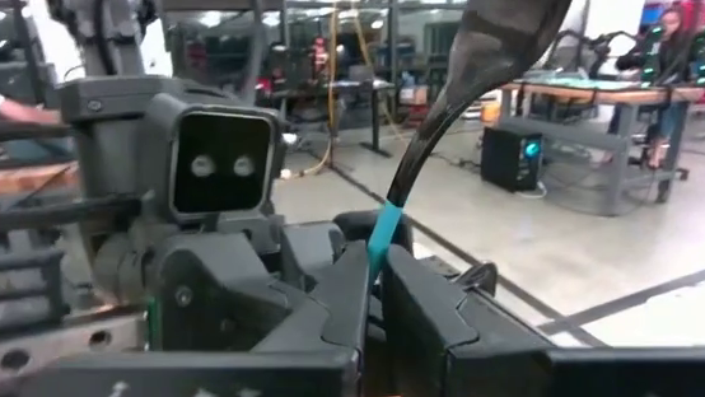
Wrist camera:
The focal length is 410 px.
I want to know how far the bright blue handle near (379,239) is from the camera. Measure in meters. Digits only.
0.106

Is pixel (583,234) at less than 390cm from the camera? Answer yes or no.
yes

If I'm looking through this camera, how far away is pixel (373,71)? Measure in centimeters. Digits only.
450.4

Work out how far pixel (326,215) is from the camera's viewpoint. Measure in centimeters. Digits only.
306.8

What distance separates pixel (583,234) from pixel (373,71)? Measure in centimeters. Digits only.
273.4

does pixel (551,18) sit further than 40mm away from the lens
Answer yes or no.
yes

